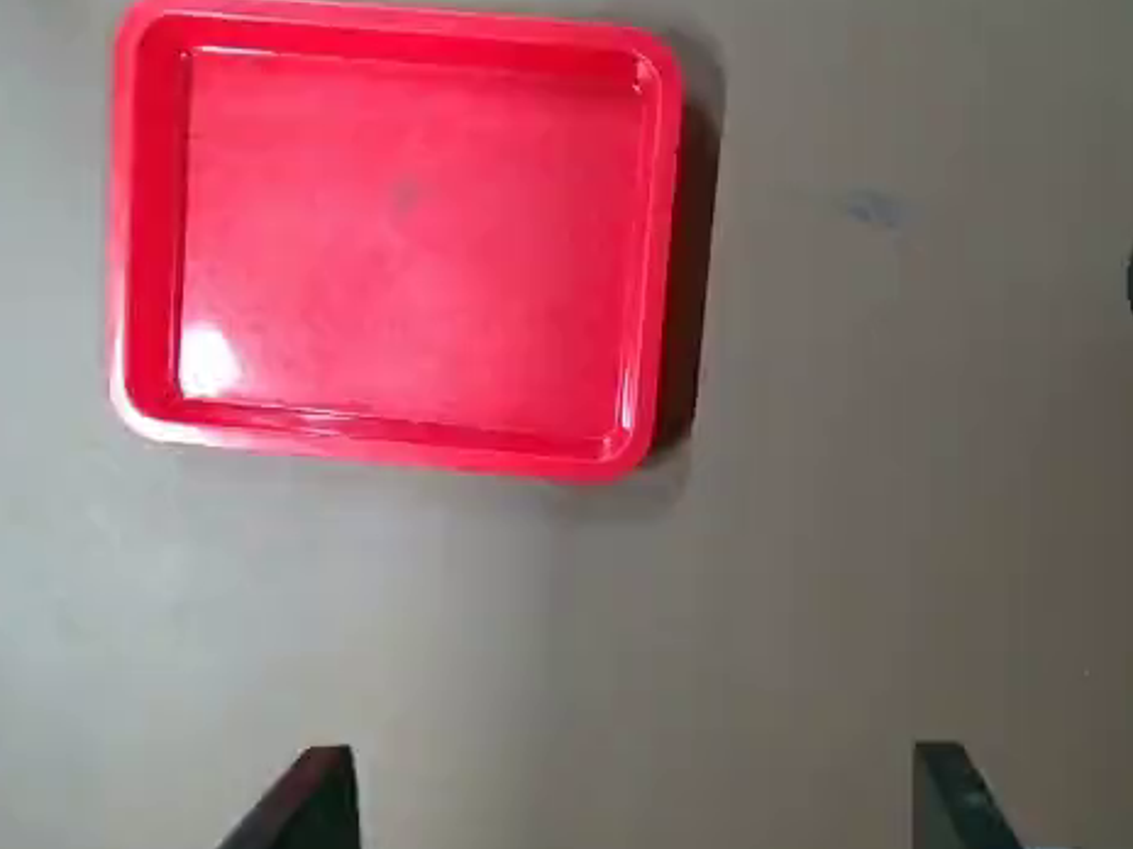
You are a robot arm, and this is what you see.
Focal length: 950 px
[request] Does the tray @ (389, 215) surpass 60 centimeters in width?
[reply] No.
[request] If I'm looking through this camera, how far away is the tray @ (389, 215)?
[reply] About 57.8 centimeters.
